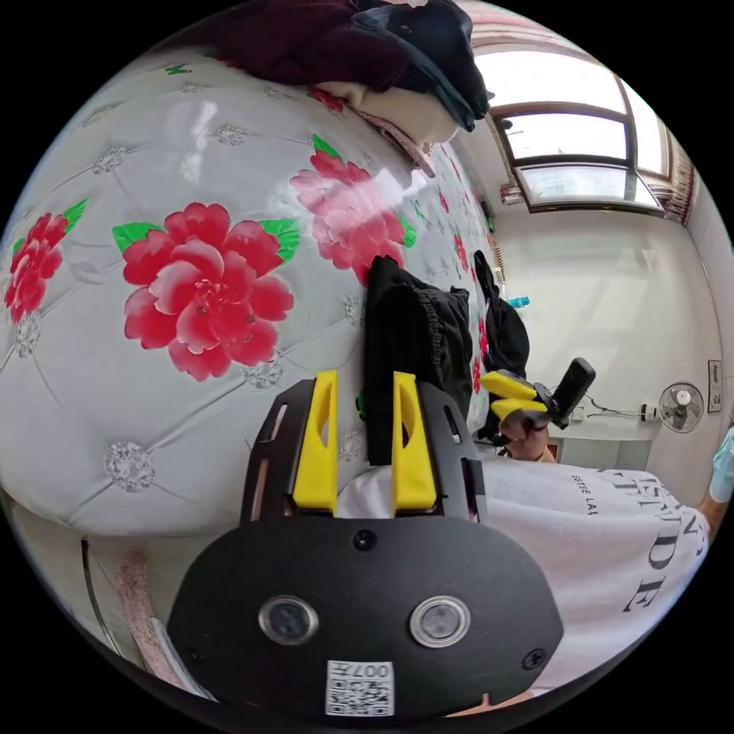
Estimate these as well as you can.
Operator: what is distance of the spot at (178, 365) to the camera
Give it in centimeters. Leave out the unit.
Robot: 12.1
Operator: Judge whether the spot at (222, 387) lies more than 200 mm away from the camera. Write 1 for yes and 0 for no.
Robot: 0
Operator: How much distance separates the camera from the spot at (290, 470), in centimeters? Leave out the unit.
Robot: 6.9
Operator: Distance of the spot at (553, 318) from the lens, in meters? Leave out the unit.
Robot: 1.593
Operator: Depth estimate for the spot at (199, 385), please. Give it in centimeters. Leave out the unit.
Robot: 13.3
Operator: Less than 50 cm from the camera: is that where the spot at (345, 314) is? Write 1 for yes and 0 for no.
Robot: 1
